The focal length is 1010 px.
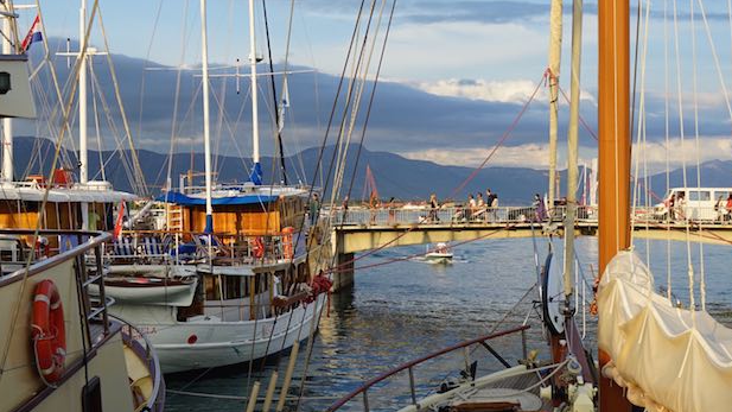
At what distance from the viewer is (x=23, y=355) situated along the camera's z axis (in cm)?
831

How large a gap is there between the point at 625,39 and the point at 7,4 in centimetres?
685

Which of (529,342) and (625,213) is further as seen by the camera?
(529,342)

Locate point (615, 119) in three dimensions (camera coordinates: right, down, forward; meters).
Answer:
(1.92, -0.67, 7.86)

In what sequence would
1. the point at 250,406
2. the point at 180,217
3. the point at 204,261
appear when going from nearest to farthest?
the point at 250,406 < the point at 204,261 < the point at 180,217

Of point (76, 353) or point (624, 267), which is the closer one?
point (624, 267)

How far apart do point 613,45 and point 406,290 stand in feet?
161

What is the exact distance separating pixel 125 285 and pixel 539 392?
1647 centimetres

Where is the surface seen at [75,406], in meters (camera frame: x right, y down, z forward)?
(-2.81, 1.94, 9.64)

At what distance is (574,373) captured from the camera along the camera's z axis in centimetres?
1149

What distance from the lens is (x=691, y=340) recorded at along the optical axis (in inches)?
205

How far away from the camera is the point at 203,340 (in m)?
26.5

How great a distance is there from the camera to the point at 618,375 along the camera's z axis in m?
6.65

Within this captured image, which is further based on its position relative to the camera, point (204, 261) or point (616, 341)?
point (204, 261)

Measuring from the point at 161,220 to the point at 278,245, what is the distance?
13.3 metres

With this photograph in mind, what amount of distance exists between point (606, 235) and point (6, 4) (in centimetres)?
689

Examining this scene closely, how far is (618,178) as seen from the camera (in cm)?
784

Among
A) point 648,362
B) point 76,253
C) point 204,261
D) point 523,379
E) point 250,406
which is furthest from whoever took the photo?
point 204,261

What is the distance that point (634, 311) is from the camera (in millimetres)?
6295

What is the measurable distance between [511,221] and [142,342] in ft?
124

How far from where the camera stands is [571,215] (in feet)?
44.2

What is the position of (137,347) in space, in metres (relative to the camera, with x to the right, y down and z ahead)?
(-3.69, 2.27, 16.10)

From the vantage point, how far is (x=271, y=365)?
95.8ft
